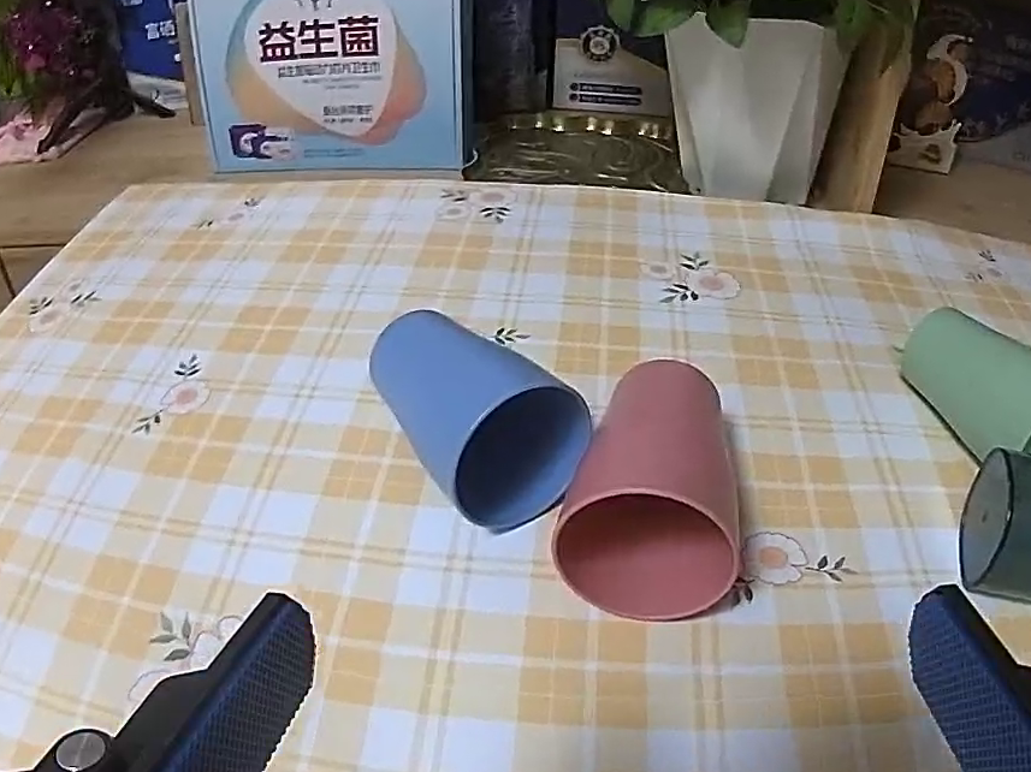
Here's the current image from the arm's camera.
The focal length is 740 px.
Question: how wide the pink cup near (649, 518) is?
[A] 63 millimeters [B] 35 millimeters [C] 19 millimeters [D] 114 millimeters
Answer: [A]

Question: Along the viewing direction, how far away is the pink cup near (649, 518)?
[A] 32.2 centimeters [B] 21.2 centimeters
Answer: [A]

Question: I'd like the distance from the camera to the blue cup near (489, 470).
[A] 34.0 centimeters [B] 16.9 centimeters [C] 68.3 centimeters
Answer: [A]

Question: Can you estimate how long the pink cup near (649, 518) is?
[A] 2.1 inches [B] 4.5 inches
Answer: [B]

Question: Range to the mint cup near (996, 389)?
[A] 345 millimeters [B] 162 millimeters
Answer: [A]

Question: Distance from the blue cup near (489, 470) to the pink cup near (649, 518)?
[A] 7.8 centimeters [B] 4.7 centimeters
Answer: [A]

